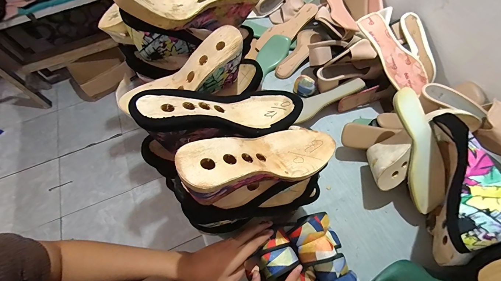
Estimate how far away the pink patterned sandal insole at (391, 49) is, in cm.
58.3
